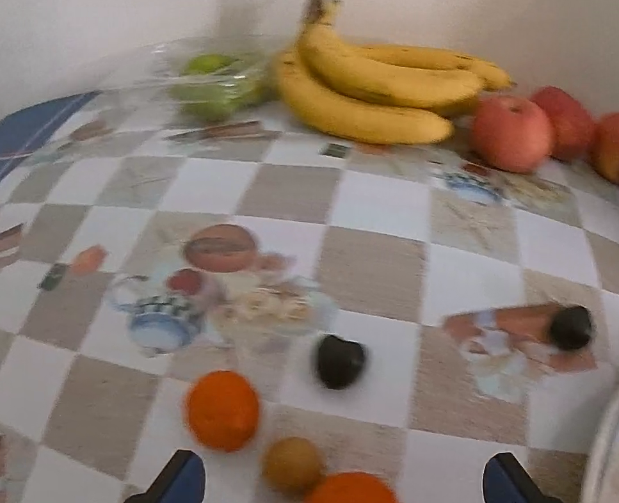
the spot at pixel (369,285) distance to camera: 23.1 centimeters.
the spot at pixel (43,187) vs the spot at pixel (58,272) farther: The spot at pixel (43,187).
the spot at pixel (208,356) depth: 20.5 centimeters.
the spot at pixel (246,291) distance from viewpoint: 23.2 centimeters.
